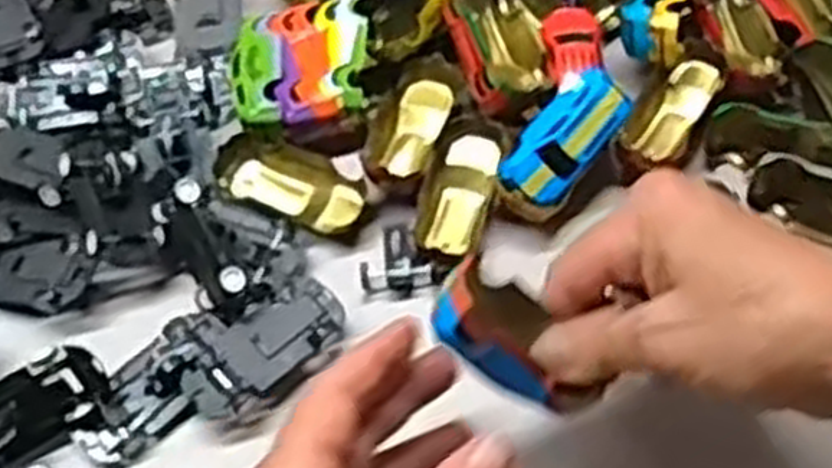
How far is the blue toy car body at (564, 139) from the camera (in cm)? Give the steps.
Edges: (613, 77), (516, 203)
Actual span ≈ 6.6 cm
Apparent span = sqrt((613 - 516)^2 + (203 - 77)^2) = 159 px
Focal length ≈ 1110 px
Depth = focal length * actual span / apparent span = 1110 * 6.6 / 159 = 46.1 cm
